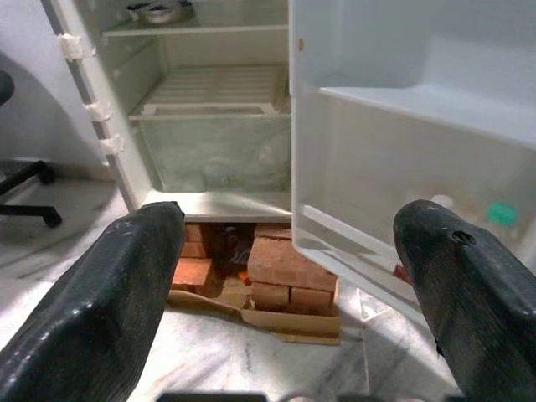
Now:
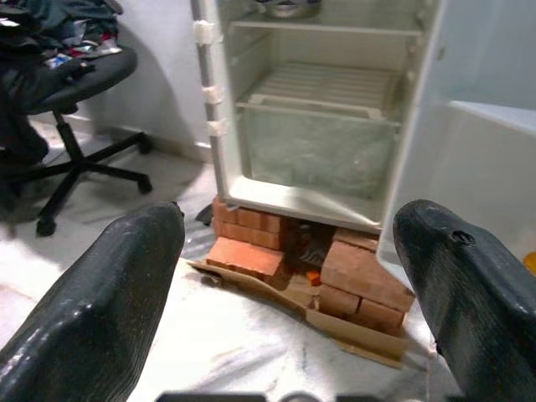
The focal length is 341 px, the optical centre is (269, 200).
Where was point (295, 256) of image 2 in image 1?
[225, 260]
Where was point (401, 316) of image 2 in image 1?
[330, 295]
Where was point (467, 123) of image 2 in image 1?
[340, 107]
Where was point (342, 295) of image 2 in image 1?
[272, 288]
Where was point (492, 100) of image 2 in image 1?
[356, 83]
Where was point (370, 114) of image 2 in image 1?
[263, 109]
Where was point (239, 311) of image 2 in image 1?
[176, 329]
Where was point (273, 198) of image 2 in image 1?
[188, 207]
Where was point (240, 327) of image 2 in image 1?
[179, 344]
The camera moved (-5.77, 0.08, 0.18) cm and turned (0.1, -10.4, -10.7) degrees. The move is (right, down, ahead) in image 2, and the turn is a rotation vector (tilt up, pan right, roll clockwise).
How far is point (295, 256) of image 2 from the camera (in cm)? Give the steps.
Same point in image 1: (225, 260)
Lens distortion: small
Without the rotation = (225, 260) rotated by (-0.1, 10.4, 10.7) degrees = (276, 257)
Shift in x = 276 − 295 = -19 px
Pixels from centre = 276 − 269 = 7 px
Depth = (focal length × move right − pixels from centre × move ahead) ÷ shift = (341 × (-5.77) − 7 × 0.18) ÷ (-19) = (-1967.57 − 1.26) ÷ (-19) = -1968.83 ÷ (-19) = 103.6 cm
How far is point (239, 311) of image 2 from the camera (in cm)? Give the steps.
Same point in image 1: (176, 329)
Lens distortion: small
Without the rotation = (176, 329) rotated by (-0.1, 10.4, 10.7) degrees = (218, 312)
Shift in x = 218 − 239 = -21 px
Pixels from centre = 218 − 269 = -51 px
Depth = (focal length × move right − pixels from centre × move ahead) ÷ shift = (341 × (-5.77) − (-51) × 0.18) ÷ (-21) = (-1967.57 − (-9.18)) ÷ (-21) = -1958.39 ÷ (-21) = 93.3 cm
